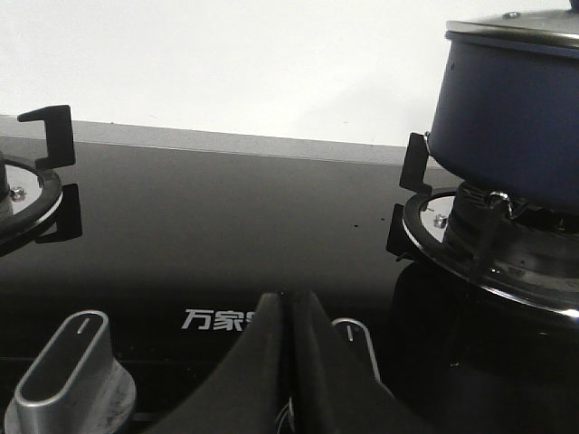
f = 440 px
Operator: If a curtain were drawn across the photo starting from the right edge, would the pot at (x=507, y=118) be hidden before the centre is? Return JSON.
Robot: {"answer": "yes"}
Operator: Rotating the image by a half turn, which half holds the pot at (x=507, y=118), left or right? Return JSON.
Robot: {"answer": "left"}
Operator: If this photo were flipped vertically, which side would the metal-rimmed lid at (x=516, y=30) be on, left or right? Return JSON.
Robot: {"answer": "right"}
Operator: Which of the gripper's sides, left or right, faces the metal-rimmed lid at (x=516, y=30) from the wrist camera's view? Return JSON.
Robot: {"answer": "right"}
